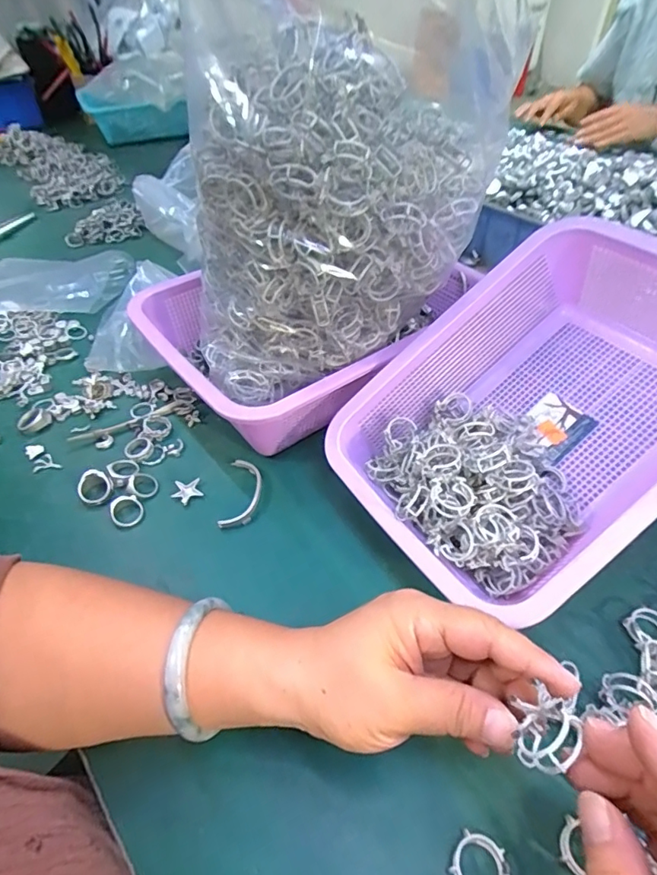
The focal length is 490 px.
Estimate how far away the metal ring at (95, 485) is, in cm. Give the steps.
Endpoints: (94, 468), (94, 506)
Physical size ≈ 3.0 cm
Size in pixels = 506 - 468 = 38 px
Distance from the camera = focal length · physical size / size in pixels = 490 · 3.0 / 38 = 38.7 cm
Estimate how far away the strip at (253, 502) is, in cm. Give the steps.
Endpoints: (248, 461), (232, 528)
Physical size ≈ 5.5 cm
Size in pixels = √((248 - 232)² + (528 - 461)²) = 69 px
Distance from the camera = focal length · physical size / size in pixels = 490 · 5.5 / 69 = 39.1 cm
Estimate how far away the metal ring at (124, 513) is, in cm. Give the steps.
Endpoints: (109, 511), (144, 511)
Physical size ≈ 2.8 cm
Size in pixels = 144 - 109 = 35 px
Distance from the camera = focal length · physical size / size in pixels = 490 · 2.8 / 35 = 39.2 cm
